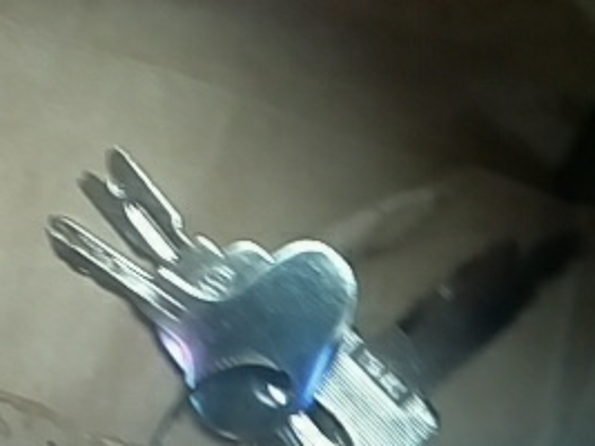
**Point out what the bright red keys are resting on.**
The keys are silver, not red; they're on a brownish surface.

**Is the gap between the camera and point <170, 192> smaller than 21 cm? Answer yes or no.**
yes

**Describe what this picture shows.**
A blurry close-up shows a bunch of shiny metal keys attached to a ridged metallic piece, lying on a brownish surface.

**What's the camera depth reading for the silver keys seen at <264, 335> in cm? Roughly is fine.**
12 cm

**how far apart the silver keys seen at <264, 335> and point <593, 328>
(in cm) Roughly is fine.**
6 cm

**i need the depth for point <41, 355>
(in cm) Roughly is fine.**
11 cm

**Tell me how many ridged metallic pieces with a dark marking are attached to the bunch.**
There is one ridged metallic piece.

